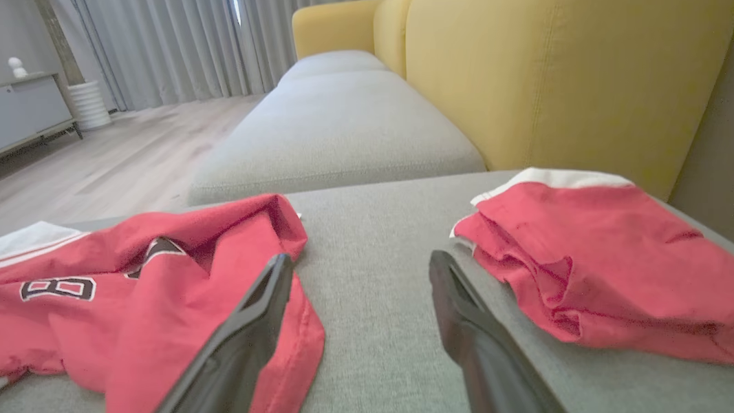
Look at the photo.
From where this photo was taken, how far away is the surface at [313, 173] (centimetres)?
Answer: 58.4 centimetres
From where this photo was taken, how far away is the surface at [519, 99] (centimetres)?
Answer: 55.2 centimetres
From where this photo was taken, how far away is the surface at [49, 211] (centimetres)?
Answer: 138.2 centimetres
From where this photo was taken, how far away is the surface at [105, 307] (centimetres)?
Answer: 22.7 centimetres
